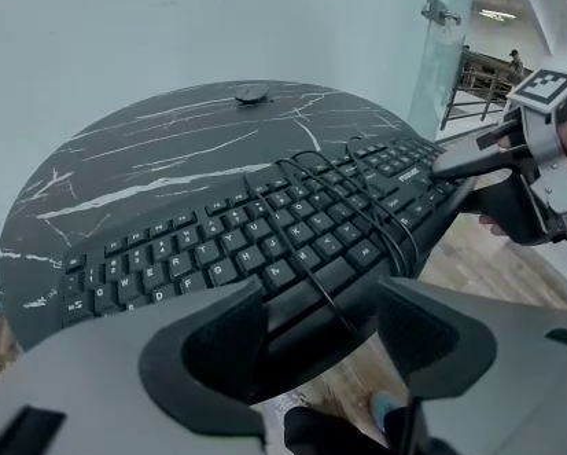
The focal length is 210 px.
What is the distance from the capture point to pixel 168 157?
285 mm

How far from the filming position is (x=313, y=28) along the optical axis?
549 millimetres

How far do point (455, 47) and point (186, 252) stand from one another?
1375mm

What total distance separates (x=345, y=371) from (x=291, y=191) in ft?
2.58

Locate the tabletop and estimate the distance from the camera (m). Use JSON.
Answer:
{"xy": [132, 158], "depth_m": 0.290}

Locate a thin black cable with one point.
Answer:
[360,212]

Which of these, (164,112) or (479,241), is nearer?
(164,112)

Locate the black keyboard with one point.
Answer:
(269, 224)

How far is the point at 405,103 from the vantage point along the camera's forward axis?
3.140 feet

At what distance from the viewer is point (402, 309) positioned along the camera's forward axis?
0.235ft

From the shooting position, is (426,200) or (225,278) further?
(426,200)

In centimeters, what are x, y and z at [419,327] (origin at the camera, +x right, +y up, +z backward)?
(4.5, -3.8, -6.2)

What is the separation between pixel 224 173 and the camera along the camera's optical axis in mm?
252

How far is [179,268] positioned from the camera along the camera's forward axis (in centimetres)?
12.3

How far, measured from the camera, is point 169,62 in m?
0.51

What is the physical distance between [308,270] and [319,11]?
0.90m

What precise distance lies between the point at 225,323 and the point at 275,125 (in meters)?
0.34

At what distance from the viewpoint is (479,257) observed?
34.51 inches

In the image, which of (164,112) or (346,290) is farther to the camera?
(164,112)

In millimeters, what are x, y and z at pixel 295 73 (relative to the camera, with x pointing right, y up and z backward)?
(29, 594, -667)
